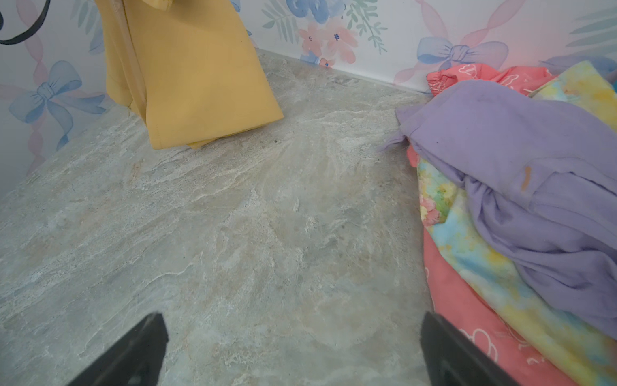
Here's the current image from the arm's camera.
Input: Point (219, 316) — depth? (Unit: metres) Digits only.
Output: 0.366
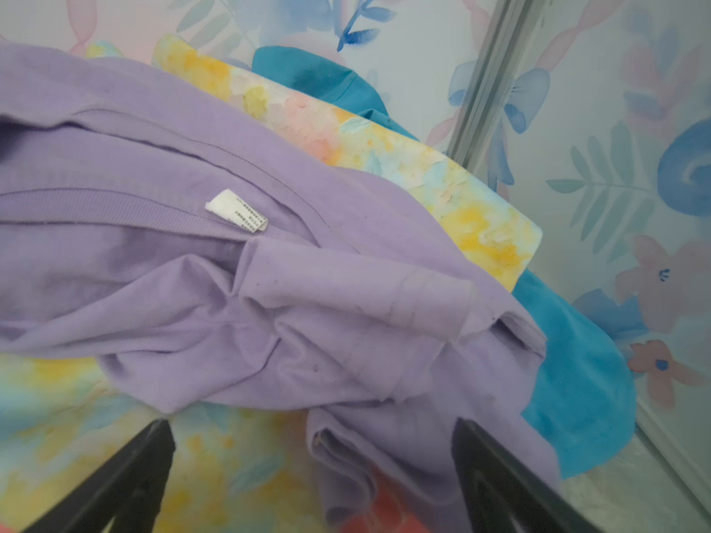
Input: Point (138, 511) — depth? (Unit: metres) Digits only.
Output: 0.076
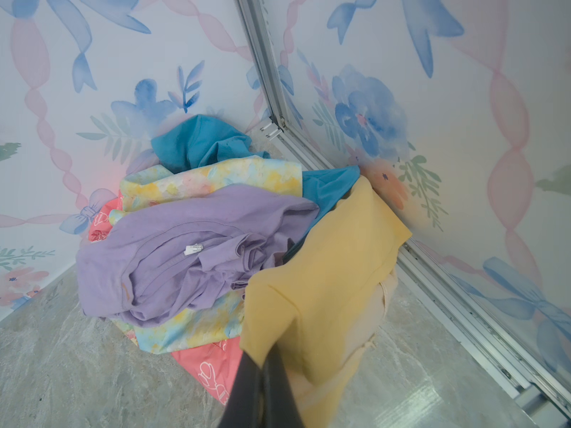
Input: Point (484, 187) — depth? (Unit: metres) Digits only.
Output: 0.271
